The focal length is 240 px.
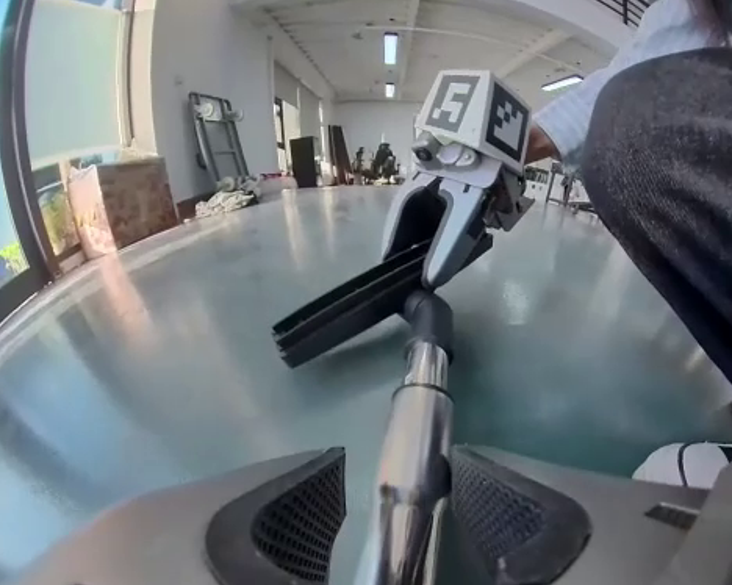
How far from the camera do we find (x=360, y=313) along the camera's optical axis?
212 mm

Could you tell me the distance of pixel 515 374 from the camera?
0.626 ft

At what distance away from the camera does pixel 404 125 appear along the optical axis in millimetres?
5878

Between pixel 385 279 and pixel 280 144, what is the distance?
5072 millimetres

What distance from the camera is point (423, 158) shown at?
21.7cm

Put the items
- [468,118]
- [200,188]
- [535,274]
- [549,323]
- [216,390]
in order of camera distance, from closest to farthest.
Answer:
[468,118]
[216,390]
[549,323]
[535,274]
[200,188]

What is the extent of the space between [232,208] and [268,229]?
3.434ft

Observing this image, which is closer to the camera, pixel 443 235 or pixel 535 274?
pixel 443 235

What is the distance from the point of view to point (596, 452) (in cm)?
10.5

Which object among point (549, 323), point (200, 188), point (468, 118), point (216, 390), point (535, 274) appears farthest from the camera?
point (200, 188)

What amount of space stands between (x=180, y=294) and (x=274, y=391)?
34.1 centimetres

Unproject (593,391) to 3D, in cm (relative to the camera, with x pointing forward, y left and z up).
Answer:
(15.6, -22.3, -9.1)

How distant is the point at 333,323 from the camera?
0.20 metres

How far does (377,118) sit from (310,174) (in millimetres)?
3545

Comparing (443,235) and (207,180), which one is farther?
(207,180)

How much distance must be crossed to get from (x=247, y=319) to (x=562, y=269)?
0.61 metres

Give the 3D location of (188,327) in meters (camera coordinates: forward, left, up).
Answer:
(0.295, 0.249, -0.040)

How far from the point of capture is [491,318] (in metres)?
0.28

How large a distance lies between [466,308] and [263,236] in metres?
0.63

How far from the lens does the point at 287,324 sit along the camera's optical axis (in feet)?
0.69

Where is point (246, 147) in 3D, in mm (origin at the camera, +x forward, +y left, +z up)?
(2617, 1458, 1766)

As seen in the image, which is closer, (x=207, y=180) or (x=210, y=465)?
(x=210, y=465)

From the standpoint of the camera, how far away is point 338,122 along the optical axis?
5.92 meters
